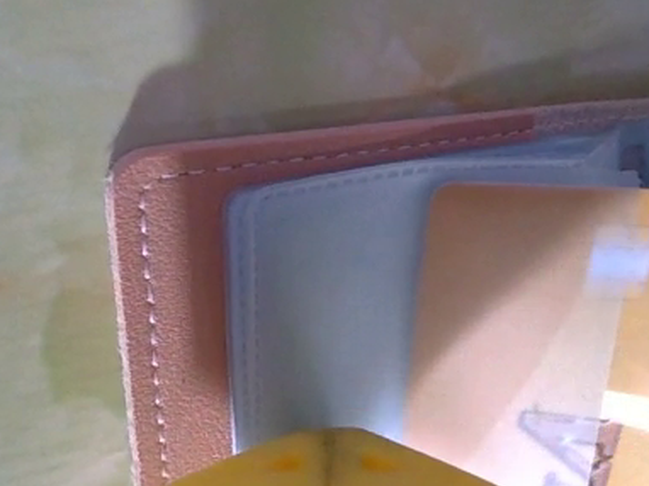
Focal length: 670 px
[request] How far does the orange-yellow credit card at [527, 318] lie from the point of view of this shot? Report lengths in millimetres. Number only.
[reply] 97
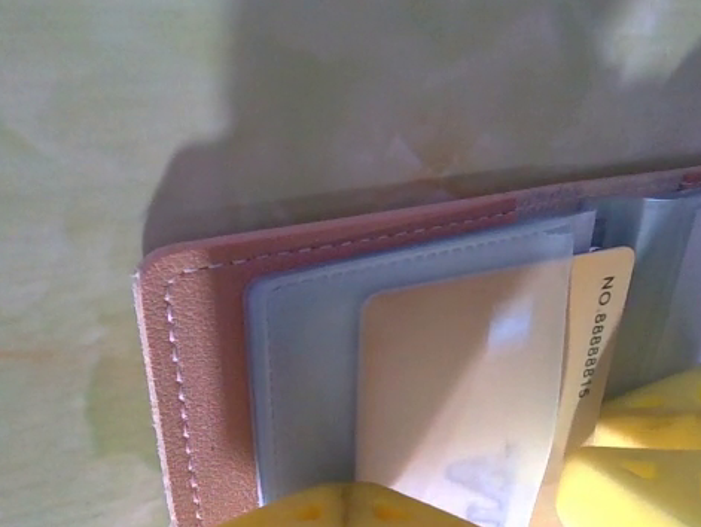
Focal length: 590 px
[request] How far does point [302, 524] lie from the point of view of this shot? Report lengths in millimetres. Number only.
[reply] 74
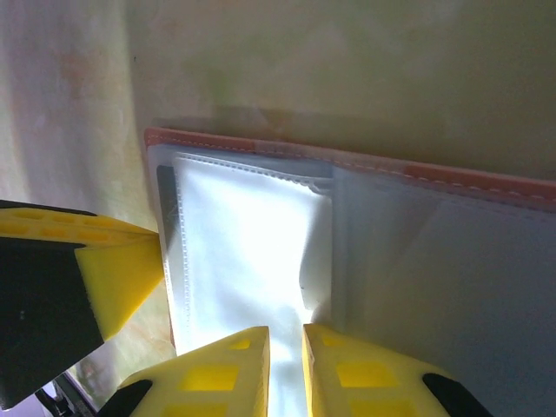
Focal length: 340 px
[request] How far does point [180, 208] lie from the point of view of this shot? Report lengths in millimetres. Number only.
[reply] 125
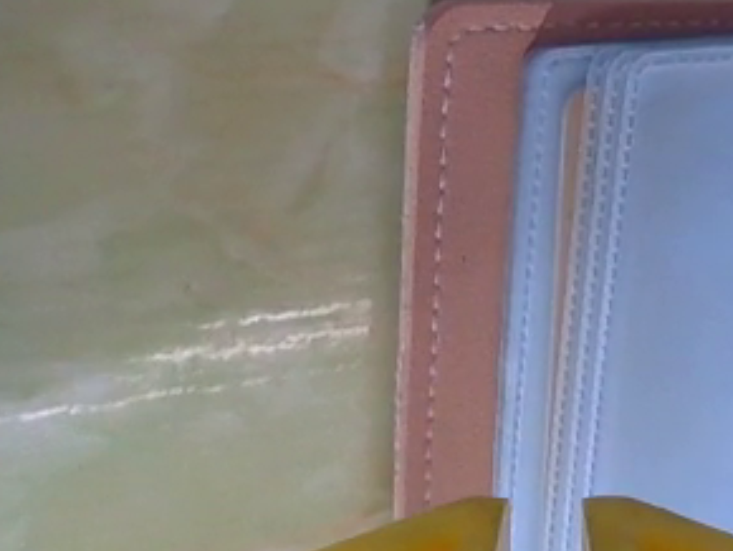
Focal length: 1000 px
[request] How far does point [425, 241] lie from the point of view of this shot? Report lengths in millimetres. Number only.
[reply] 115
